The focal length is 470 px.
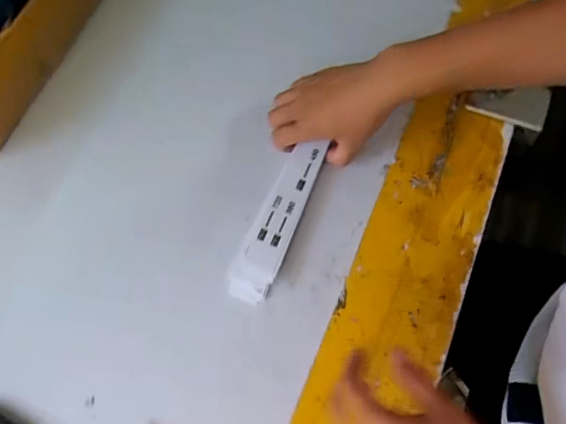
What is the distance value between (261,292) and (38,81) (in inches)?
13.77

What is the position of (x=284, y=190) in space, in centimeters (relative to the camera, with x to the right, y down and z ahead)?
(0.2, -2.2, 47.6)

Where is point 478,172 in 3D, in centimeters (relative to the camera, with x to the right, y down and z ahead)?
(20.4, -4.1, 49.2)

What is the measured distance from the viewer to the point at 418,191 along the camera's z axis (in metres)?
0.49

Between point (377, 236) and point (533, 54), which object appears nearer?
point (533, 54)

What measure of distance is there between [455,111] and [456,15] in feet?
0.40

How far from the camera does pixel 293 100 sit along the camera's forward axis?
0.47 metres

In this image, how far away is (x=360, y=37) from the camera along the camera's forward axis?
0.86 m

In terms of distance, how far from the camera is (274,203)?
471mm

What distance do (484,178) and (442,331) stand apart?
165 millimetres

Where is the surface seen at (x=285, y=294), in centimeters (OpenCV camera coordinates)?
(0.3, 8.1, 45.6)

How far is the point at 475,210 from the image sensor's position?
1.562 feet

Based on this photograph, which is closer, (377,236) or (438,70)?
(438,70)

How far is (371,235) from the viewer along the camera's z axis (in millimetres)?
478

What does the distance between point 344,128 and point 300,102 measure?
0.05 meters

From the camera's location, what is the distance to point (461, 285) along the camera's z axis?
0.45m

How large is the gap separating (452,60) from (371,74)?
0.07m

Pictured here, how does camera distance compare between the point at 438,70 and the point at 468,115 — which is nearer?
the point at 438,70

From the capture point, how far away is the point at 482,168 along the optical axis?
493 millimetres

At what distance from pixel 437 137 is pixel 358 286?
0.19 meters

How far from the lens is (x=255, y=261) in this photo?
1.488 ft
